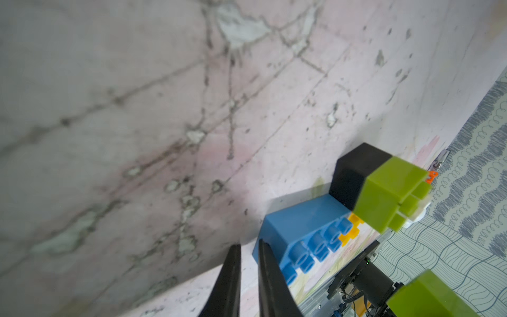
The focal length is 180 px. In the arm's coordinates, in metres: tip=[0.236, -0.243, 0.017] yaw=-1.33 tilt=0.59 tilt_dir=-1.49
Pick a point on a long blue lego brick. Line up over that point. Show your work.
Long blue lego brick: at (301, 230)
Going straight down, the gripper lands at: (244, 246)
Offset right in the image ≈ 0.025 m
Offset up in the image ≈ 0.013 m
Image right, in the arm's axes = (cos(yaw), sin(yaw)) = (cos(-1.33), sin(-1.33)) = (0.238, -0.971)
Image up, in the arm's axes = (-sin(yaw), cos(yaw)) = (0.971, 0.238)
Move = offset right * image right + offset up * image up = 0.025 * (0.238, -0.971) + 0.013 * (0.971, 0.238) = (0.019, -0.021) m
New position = tip + move = (0.236, -0.243) + (0.019, -0.021) = (0.255, -0.264) m
Distance to move = sqrt(0.019^2 + (-0.021)^2) = 0.028 m
Lined up already (within 0.02 m)? 0.028 >= 0.02, so no
